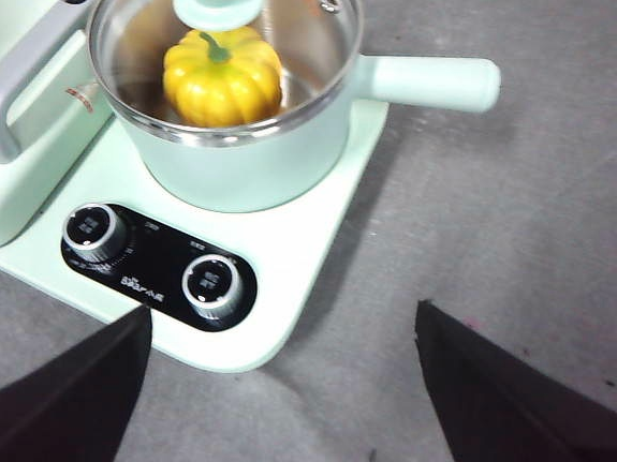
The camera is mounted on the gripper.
Would the tool's pointing direction hit within 1 inch of the pumpkin at 223,76? Return a boolean.
False
By how much should the gripper move forward to bring its tips level with the pumpkin at 223,76?
About 8.6 inches
